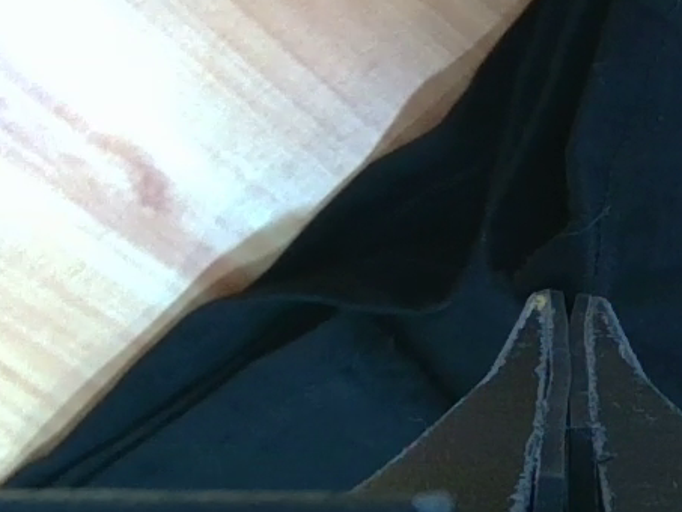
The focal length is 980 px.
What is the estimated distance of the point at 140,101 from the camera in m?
0.216

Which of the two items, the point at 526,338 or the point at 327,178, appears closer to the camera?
the point at 526,338

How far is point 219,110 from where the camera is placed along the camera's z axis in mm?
218

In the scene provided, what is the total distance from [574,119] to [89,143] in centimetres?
10.4

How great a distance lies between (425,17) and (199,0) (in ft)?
0.153

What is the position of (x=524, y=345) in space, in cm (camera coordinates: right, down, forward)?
(2.2, 1.1, 11.9)

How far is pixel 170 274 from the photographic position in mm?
235

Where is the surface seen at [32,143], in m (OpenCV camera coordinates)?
(-0.061, -0.023, 0.217)

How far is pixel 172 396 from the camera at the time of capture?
0.247 metres

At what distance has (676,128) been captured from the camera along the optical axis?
0.230 meters

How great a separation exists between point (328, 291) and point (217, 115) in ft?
0.149

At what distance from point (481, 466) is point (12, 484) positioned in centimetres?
19.1

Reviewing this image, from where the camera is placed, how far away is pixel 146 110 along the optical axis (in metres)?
0.217

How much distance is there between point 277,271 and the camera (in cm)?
23.5

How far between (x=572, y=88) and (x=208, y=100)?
7.9cm

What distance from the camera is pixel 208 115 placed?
0.219 meters

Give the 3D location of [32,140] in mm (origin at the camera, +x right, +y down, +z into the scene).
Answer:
(-60, -24, 217)

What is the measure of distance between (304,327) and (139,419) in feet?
0.145

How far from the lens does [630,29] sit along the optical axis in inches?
8.43
